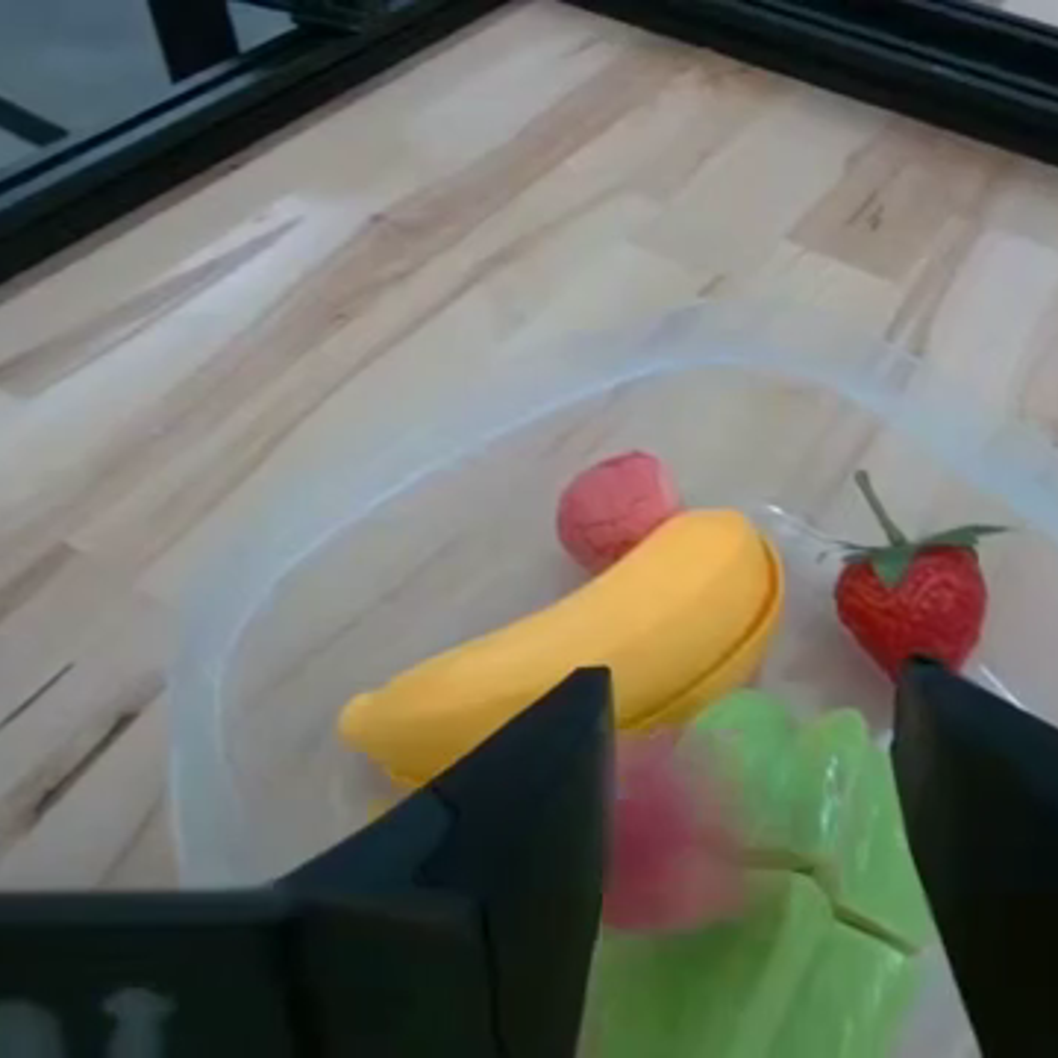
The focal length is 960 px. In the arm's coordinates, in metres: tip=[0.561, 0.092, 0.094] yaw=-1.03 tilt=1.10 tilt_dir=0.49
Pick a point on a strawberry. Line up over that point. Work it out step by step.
Strawberry: at (906, 592)
Going straight down, the gripper lands at: (701, 857)
Gap right in the image ≈ 0.046 m
Gap up in the image ≈ 0.065 m
Image right, in the arm's axes = (cos(yaw), sin(yaw)) = (cos(-1.03), sin(-1.03)) = (0.515, -0.857)
Image up, in the arm's axes = (-sin(yaw), cos(yaw)) = (0.857, 0.515)
Move = gap right × image right + gap up × image up = 0.046 × (0.515, -0.857) + 0.065 × (0.857, 0.515) = (0.079, -0.006) m
New position = tip + move = (0.561, 0.092) + (0.079, -0.006) = (0.640, 0.086) m
Distance to move = √(0.079² + (-0.006)²) = 0.079 m
Lined up to begin with (within 0.02 m)? 0.079 ≥ 0.02, so no
